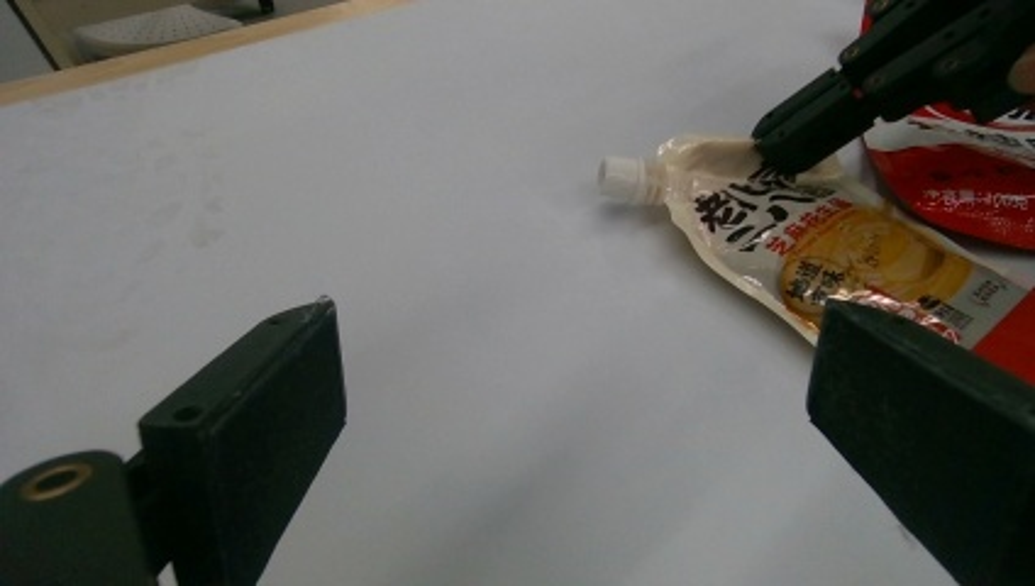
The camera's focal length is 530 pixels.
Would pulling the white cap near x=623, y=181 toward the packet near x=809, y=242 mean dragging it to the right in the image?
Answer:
yes
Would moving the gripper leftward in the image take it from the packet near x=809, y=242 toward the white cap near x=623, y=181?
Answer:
yes
